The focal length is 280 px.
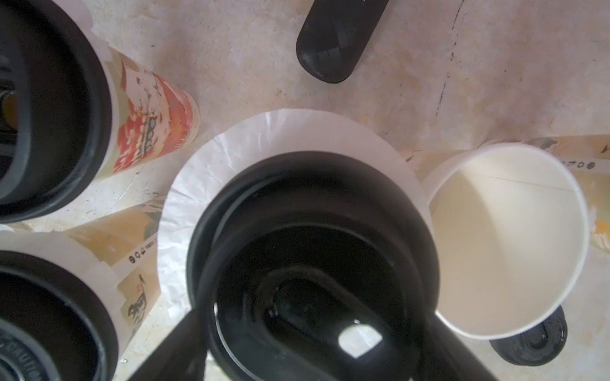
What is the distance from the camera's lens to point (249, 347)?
0.310ft

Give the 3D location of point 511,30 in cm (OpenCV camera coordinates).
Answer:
(21.6, -15.6, 28.2)

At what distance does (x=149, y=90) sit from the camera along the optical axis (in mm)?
165

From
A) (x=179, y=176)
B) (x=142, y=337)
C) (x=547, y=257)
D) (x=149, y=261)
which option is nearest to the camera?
(x=179, y=176)

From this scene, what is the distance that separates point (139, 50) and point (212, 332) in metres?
0.273

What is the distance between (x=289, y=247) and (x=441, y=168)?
8.8 centimetres

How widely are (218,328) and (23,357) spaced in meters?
0.088

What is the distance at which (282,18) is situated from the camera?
0.870 feet

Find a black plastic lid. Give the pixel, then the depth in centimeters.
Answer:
[314, 250], 8.6 centimeters

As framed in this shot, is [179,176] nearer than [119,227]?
Yes

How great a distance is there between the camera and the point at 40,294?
0.382ft

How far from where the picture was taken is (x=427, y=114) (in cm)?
29.2

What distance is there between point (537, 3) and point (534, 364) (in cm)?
37.5

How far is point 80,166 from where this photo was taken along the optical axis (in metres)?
0.116

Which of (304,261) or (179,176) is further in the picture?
(179,176)

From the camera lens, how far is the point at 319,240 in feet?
0.279

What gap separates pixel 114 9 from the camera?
0.254 meters

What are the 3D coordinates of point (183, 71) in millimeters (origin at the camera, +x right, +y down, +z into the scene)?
(-119, -110, 269)
